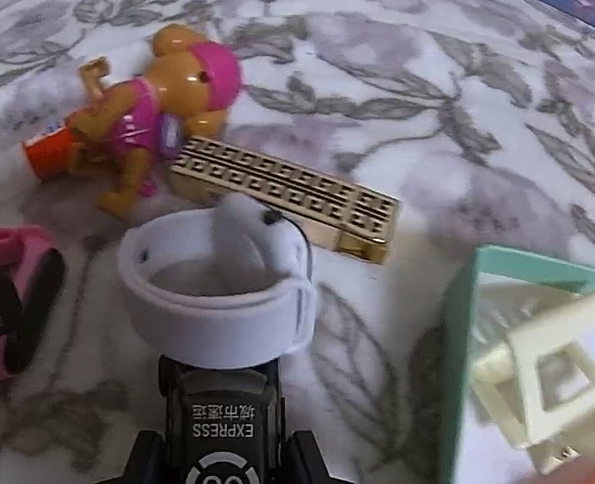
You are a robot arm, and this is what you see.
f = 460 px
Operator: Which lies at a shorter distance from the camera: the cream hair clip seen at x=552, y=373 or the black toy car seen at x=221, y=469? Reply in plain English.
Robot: Should be the black toy car.
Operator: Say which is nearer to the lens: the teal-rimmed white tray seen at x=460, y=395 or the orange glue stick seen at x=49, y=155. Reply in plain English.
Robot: the teal-rimmed white tray
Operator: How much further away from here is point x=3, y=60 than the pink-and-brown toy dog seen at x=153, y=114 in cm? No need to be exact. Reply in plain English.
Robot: My estimate is 7 centimeters.
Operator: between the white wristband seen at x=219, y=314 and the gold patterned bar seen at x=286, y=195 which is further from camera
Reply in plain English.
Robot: The gold patterned bar, I'd say.
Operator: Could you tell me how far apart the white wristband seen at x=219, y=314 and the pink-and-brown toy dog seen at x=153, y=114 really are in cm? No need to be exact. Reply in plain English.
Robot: Looks like 9 centimeters.
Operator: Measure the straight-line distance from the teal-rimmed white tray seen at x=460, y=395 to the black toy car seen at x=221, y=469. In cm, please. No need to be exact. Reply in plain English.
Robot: Roughly 6 centimeters in a straight line.
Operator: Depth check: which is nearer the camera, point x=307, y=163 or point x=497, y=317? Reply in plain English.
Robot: Going with point x=497, y=317.
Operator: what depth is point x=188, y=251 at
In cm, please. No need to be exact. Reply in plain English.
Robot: Maybe 12 centimeters.
